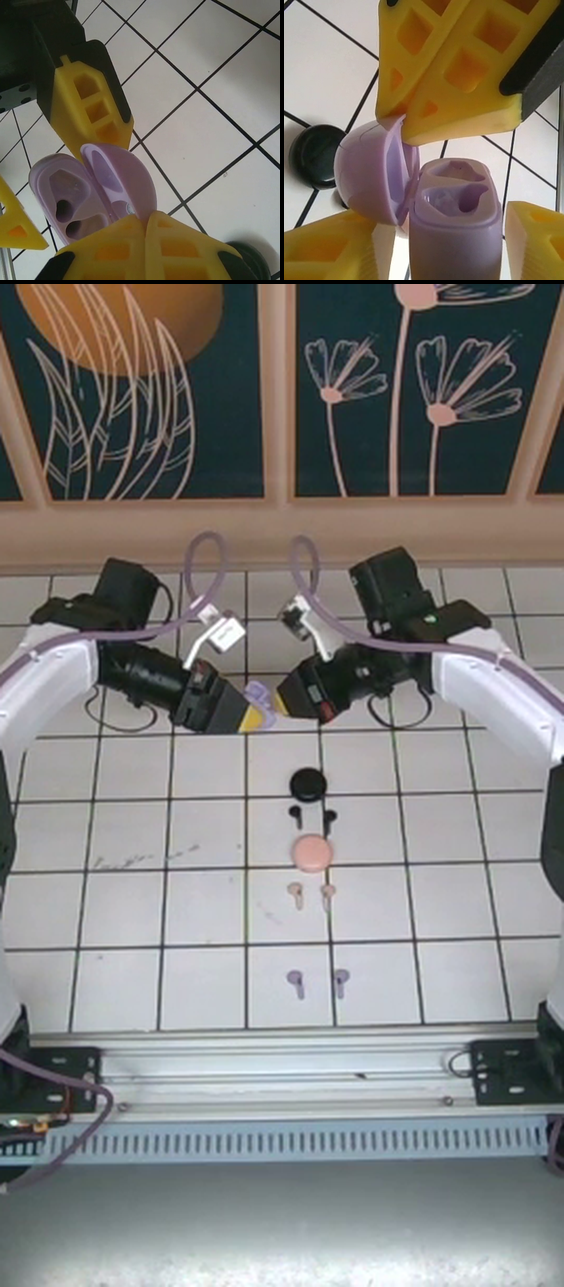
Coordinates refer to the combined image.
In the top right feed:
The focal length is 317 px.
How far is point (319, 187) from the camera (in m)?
0.230
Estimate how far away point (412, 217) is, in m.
0.066
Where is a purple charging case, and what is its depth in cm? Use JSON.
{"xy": [456, 226], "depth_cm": 6.1}
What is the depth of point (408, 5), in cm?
8.8
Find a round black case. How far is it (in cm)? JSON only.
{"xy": [316, 155], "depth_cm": 22.9}
